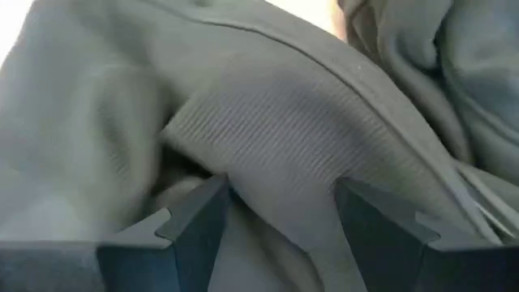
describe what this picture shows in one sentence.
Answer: a close-up of rumpled grey-green fabric with folds and a ribbed patch, with two dark gripper fingers at the bottom edge.
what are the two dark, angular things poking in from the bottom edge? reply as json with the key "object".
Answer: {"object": "gripper fingers"}
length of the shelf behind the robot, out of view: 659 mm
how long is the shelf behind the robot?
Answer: 659 mm
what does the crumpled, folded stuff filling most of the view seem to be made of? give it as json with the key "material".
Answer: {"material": "fabric"}
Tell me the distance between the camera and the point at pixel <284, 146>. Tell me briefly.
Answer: About 0.10 metres from the camera.
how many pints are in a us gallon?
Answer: 8 pints
